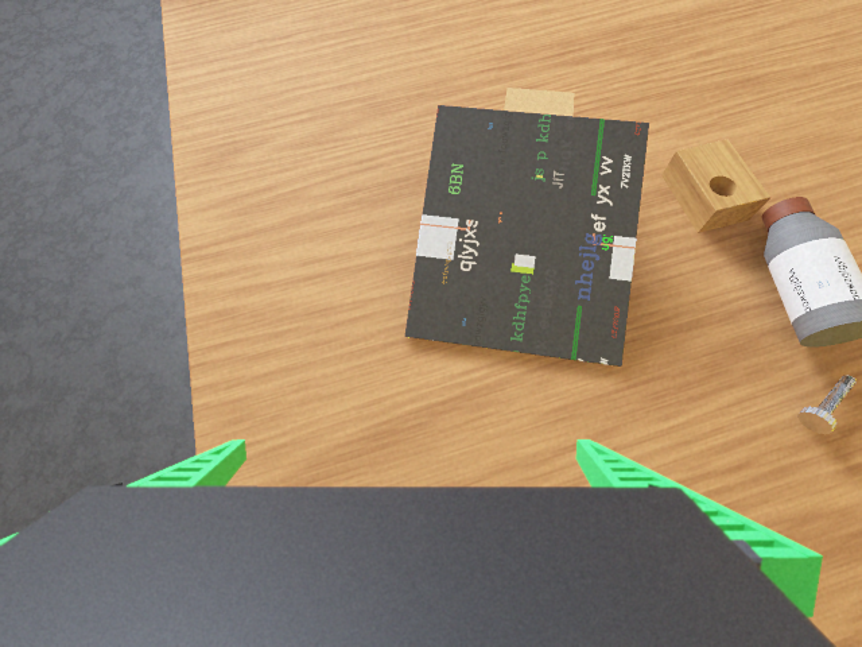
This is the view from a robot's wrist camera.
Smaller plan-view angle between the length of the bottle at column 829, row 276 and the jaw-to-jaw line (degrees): 88
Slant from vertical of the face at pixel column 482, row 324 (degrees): 69
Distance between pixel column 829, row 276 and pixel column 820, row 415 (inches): 3.6
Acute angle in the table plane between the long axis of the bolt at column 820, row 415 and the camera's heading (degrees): 53
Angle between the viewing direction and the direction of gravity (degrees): 25
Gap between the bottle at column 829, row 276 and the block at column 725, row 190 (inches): 0.3
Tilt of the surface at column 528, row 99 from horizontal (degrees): 0
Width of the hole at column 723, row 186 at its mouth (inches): 0.8
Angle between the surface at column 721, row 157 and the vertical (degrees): 90
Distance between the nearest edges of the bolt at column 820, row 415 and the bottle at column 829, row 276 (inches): 1.0
